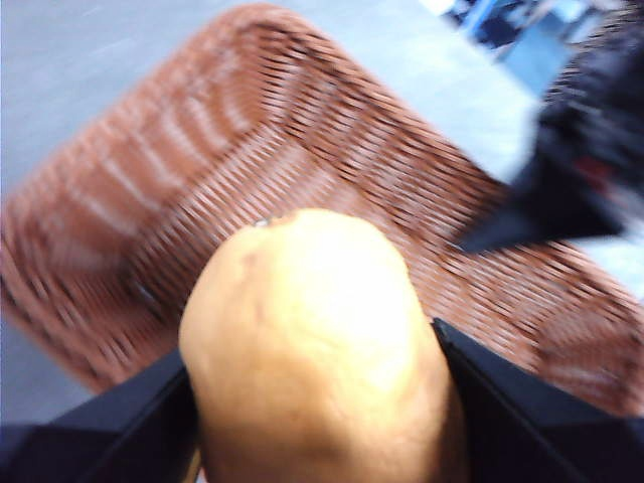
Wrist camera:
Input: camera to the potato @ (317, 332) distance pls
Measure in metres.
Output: Its depth is about 0.093 metres.
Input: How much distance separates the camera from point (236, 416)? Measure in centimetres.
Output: It's roughly 9.9 centimetres from the lens.
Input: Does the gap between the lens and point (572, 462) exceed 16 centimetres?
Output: no
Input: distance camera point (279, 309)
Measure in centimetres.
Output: It's roughly 9.5 centimetres from the lens.
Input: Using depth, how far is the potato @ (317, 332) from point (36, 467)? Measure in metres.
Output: roughly 0.052 metres
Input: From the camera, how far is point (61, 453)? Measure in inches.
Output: It's roughly 3.1 inches from the lens.
